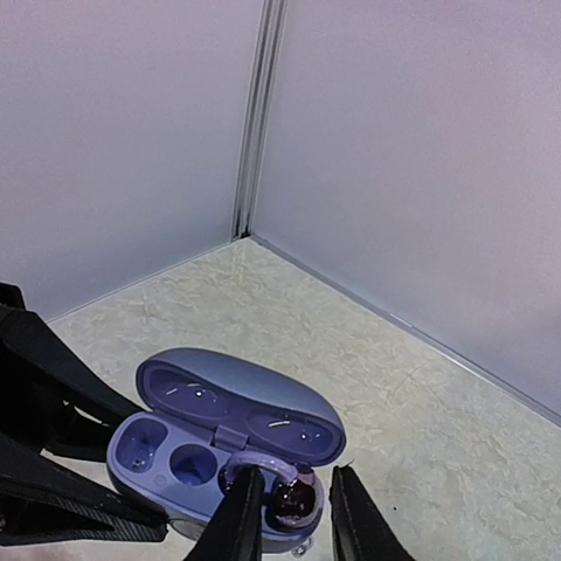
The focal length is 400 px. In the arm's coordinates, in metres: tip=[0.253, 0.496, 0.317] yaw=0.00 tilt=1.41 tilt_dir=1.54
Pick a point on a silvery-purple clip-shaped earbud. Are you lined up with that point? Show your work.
Silvery-purple clip-shaped earbud: at (295, 503)
Spot straight below the gripper: (293, 488)
Offset right in the picture ≈ 0.000 m
Offset up in the picture ≈ -0.003 m
Picture right, in the arm's axes = (cos(yaw), sin(yaw)) = (cos(0.00), sin(0.00)) = (1.000, 0.000)
Picture up, in the arm's axes = (-sin(yaw), cos(yaw)) = (0.000, 1.000)
Move = offset right × picture right + offset up × picture up = 0.000 × (1.000, 0.000) + (-0.003) × (0.000, 1.000) = (0.000, -0.003) m
Goal = tip + move = (0.253, 0.496) + (0.000, -0.003) = (0.253, 0.493) m
Length of the move = √(0.000² + (-0.003)²) = 0.003 m
Lined up (within 0.02 m)? 0.003 < 0.02, so yes
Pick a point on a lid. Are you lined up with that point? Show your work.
Lid: at (254, 408)
Spot straight below the gripper: (293, 488)
Offset right in the picture ≈ -0.012 m
Offset up in the picture ≈ 0.020 m
Picture right, in the arm's axes = (cos(yaw), sin(yaw)) = (cos(0.00), sin(0.00)) = (1.000, 0.000)
Picture up, in the arm's axes = (-sin(yaw), cos(yaw)) = (0.000, 1.000)
Move = offset right × picture right + offset up × picture up = -0.012 × (1.000, 0.000) + 0.020 × (0.000, 1.000) = (-0.012, 0.020) m
Goal = tip + move = (0.253, 0.496) + (-0.012, 0.020) = (0.241, 0.516) m
Length of the move = √((-0.012)² + 0.020²) = 0.023 m
Lined up (within 0.02 m)? 0.023 ≥ 0.02, so no
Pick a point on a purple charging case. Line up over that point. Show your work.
Purple charging case: at (220, 403)
Spot straight below the gripper: (293, 488)
Offset right in the picture ≈ -0.022 m
Offset up in the picture ≈ 0.023 m
Picture right, in the arm's axes = (cos(yaw), sin(yaw)) = (cos(0.00), sin(0.00)) = (1.000, 0.000)
Picture up, in the arm's axes = (-sin(yaw), cos(yaw)) = (0.000, 1.000)
Move = offset right × picture right + offset up × picture up = -0.022 × (1.000, 0.000) + 0.023 × (0.000, 1.000) = (-0.022, 0.023) m
Goal = tip + move = (0.253, 0.496) + (-0.022, 0.023) = (0.231, 0.519) m
Length of the move = √((-0.022)² + 0.023²) = 0.032 m
Lined up to begin with (within 0.02 m)? 0.032 ≥ 0.02, so no
